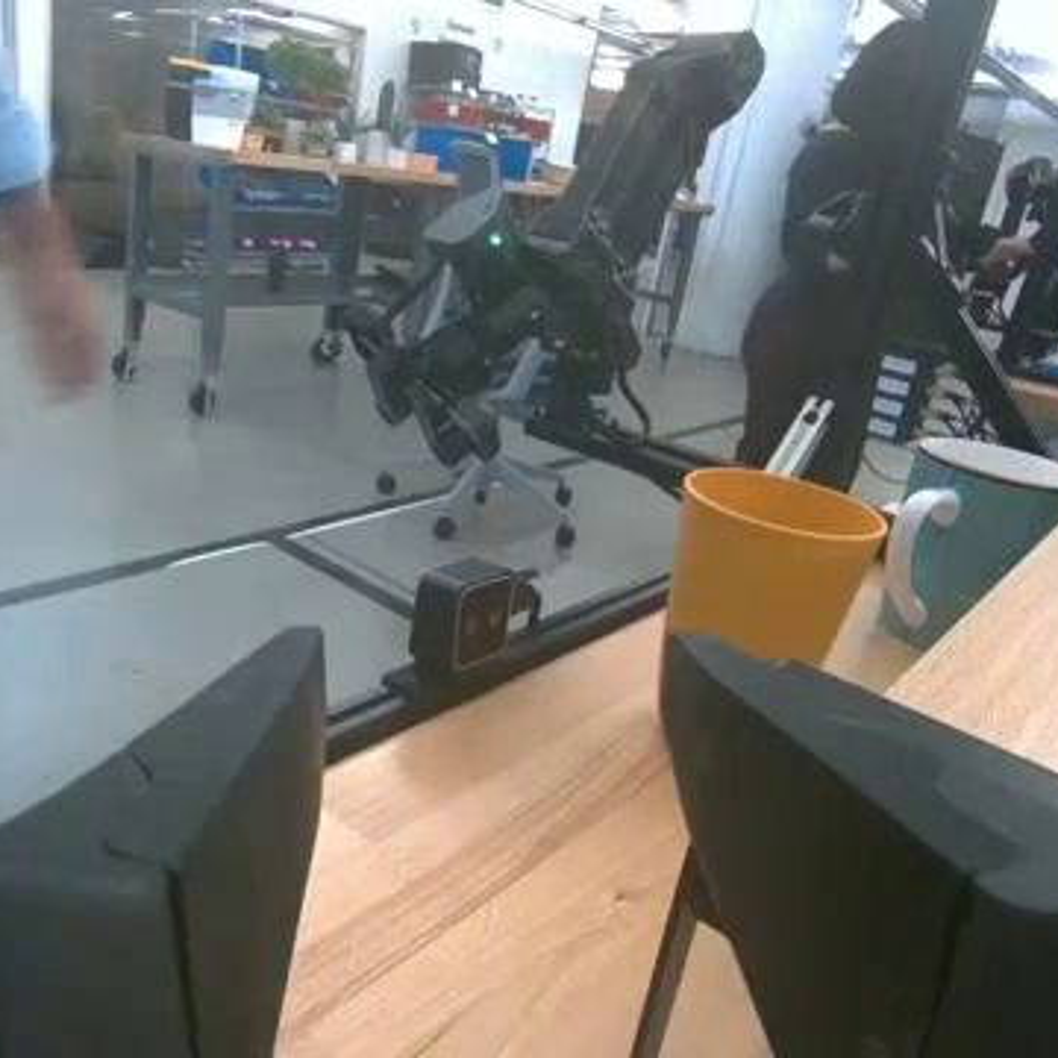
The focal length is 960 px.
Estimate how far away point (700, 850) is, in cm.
9.3
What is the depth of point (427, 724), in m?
0.443
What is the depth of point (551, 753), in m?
0.431
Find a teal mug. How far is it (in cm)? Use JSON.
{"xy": [988, 501], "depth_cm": 54.5}
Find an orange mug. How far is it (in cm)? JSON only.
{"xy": [780, 539], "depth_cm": 38.2}
